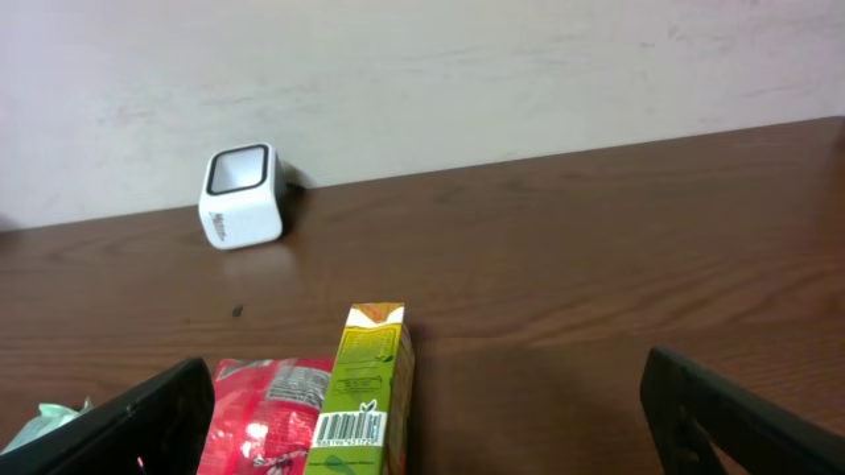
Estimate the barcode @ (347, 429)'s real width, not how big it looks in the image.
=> 0.016 m.
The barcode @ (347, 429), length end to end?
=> 0.035 m.
